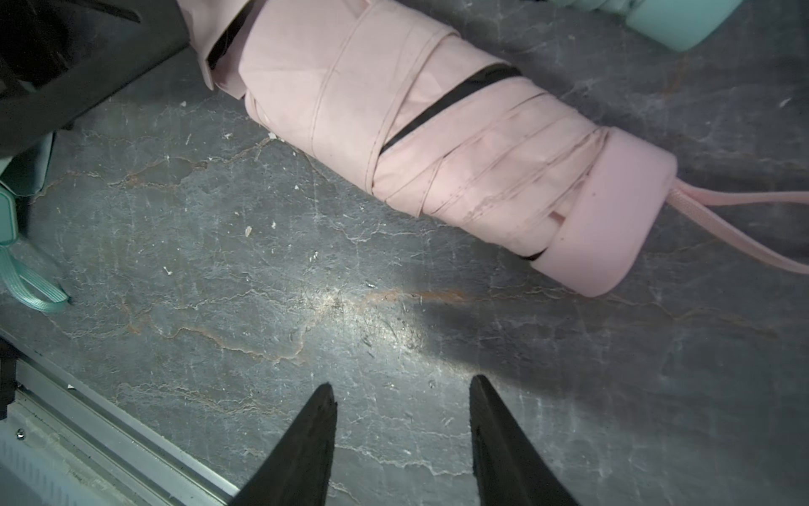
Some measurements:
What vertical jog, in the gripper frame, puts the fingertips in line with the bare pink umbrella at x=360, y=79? Up: 92mm.
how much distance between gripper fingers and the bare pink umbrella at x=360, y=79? 108mm.
